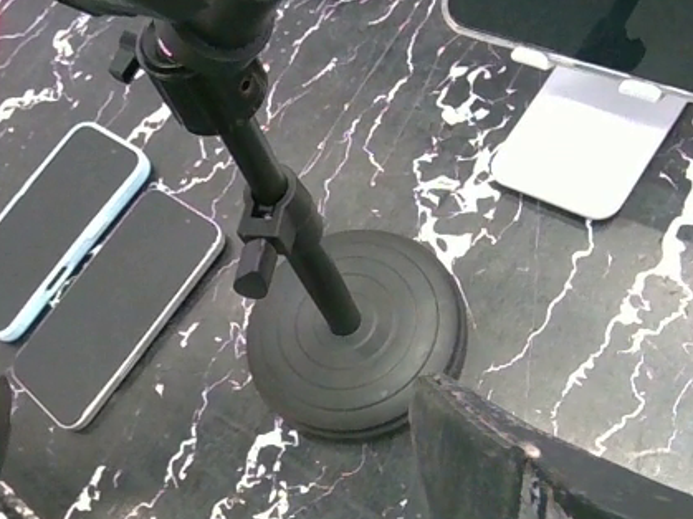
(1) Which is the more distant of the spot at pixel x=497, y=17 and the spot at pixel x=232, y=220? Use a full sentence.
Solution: Ranking the spot at pixel x=497, y=17 and the spot at pixel x=232, y=220 by depth, the farther comes out as the spot at pixel x=232, y=220.
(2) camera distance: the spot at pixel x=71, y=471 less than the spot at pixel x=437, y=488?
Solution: no
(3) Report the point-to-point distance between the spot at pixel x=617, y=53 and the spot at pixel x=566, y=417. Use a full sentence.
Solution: The Euclidean distance from the spot at pixel x=617, y=53 to the spot at pixel x=566, y=417 measures 158 mm.
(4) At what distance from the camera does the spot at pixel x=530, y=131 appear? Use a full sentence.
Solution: The estimated depth of the spot at pixel x=530, y=131 from the camera is 393 mm.
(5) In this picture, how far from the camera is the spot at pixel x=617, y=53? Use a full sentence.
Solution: The spot at pixel x=617, y=53 is at a depth of 327 mm.
